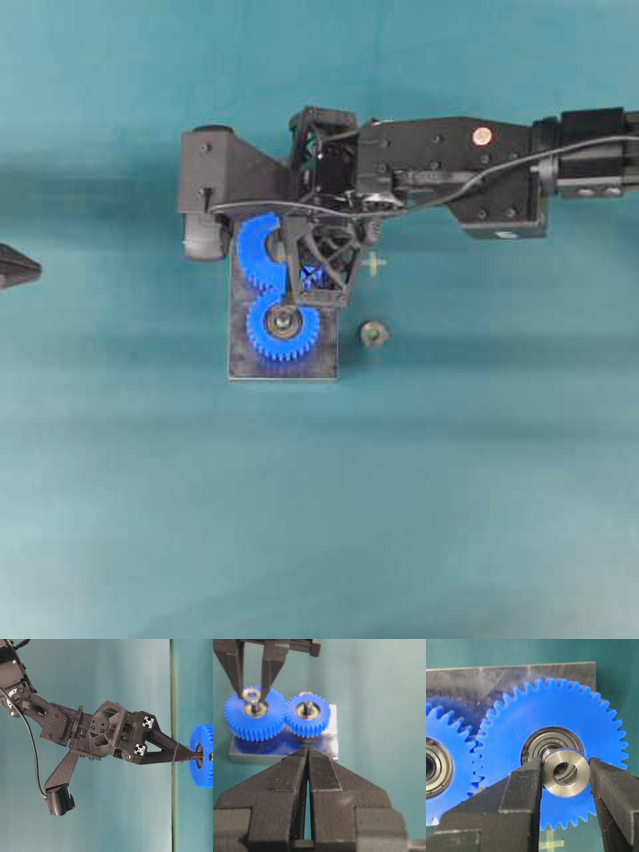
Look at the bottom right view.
Q: Now determine: the small metal washer at pixel (565, 773) or the spot at (439, 851), which is farther from the camera?
A: the small metal washer at pixel (565, 773)
Q: Of the spot at (464, 664) and the larger blue gear at pixel (518, 722), which one is farther from the camera?
A: the spot at (464, 664)
Q: Which is the more faraway one, the spot at (549, 844) or the spot at (446, 703)?
A: the spot at (549, 844)
Q: Depth to the spot at (451, 787), please. Measure in mm. A rough figure will do.
A: roughly 182 millimetres
Q: How far back from the lens is the spot at (471, 837), in mm? A rough figure will do.
A: roughly 79 millimetres
